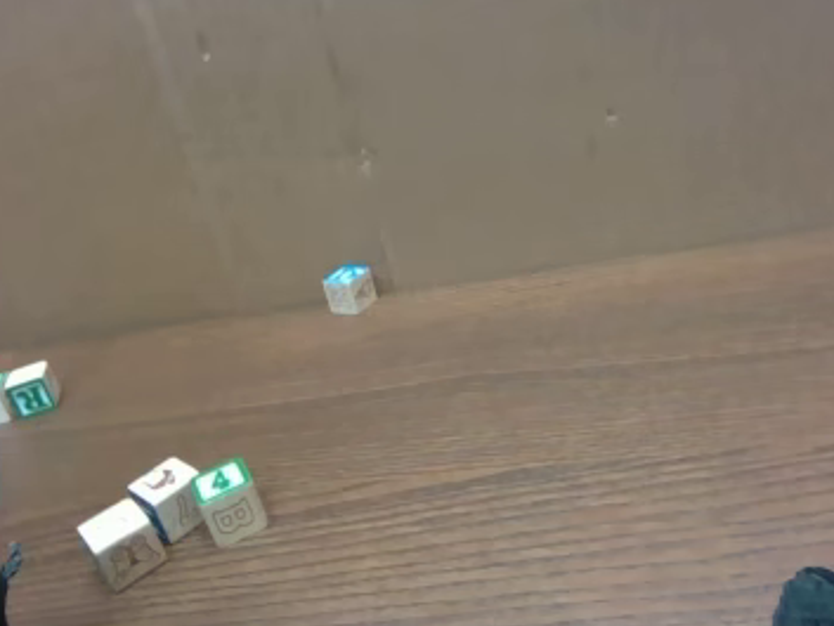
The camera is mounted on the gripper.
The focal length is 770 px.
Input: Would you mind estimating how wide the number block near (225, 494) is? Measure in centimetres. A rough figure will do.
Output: Roughly 3 centimetres
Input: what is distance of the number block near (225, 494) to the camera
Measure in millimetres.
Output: Roughly 395 millimetres
